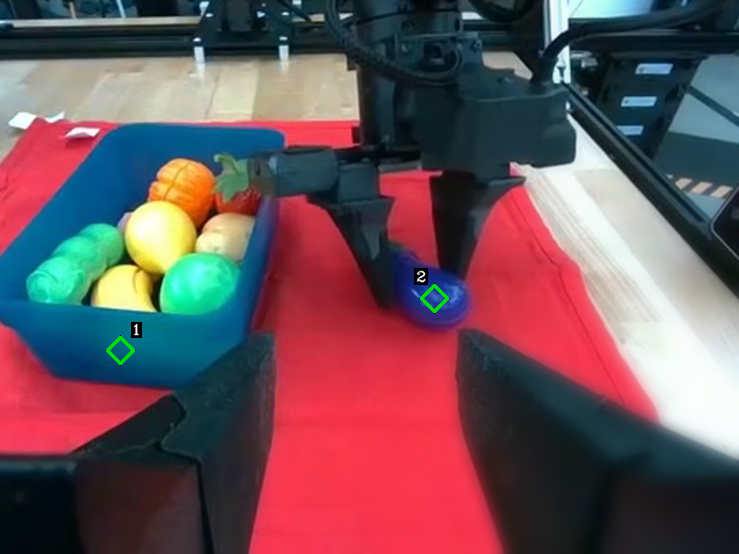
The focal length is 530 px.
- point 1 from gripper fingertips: 17.9 centimeters.
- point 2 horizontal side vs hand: Right.
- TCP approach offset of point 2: 17.7 centimeters.
